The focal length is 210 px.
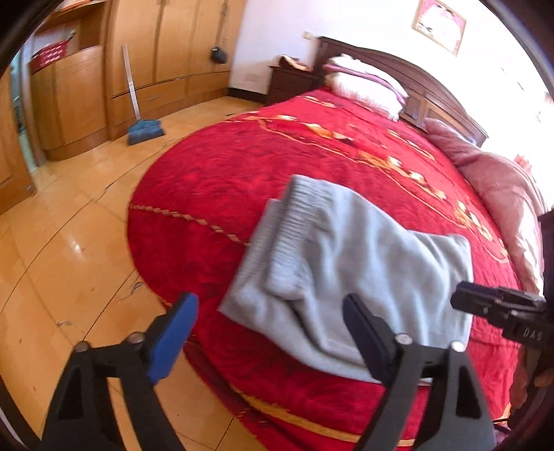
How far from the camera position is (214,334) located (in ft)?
0.604

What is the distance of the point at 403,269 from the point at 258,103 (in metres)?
2.511

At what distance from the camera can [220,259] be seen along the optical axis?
0.672 ft

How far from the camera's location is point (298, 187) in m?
0.192

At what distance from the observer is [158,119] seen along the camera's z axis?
4.598 feet

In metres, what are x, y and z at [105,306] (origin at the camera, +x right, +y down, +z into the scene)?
(-0.513, 0.220, 0.498)

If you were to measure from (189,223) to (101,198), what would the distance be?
3.033 ft

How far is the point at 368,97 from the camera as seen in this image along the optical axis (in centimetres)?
113.0

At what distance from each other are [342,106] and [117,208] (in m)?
1.224

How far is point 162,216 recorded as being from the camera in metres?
0.225

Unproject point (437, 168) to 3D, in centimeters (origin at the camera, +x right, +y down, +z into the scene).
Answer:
(70.3, -28.3, 63.5)

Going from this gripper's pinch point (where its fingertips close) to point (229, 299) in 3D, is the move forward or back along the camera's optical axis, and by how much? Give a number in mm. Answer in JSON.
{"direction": "forward", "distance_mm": 57}

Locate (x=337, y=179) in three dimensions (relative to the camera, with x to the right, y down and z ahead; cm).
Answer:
(10.7, -8.7, 30.2)

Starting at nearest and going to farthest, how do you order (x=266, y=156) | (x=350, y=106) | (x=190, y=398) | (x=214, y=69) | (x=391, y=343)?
(x=391, y=343), (x=266, y=156), (x=190, y=398), (x=350, y=106), (x=214, y=69)

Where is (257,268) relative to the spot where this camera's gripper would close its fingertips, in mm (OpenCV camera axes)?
(-9, -6, 61)

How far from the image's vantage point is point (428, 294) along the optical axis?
7.59 inches

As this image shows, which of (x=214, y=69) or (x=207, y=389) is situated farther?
(x=214, y=69)

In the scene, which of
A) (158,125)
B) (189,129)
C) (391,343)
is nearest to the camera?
(391,343)

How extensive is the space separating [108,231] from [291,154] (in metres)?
0.767

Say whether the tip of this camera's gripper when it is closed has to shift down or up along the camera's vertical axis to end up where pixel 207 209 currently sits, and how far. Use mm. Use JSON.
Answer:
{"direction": "up", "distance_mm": 63}

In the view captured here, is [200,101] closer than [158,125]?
No

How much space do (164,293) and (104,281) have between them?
49.0 cm

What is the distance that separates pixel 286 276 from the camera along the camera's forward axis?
0.177 metres

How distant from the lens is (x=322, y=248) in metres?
0.189

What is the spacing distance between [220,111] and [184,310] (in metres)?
2.090

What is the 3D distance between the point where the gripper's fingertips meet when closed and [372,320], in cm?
6.9

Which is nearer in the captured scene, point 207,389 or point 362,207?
point 362,207
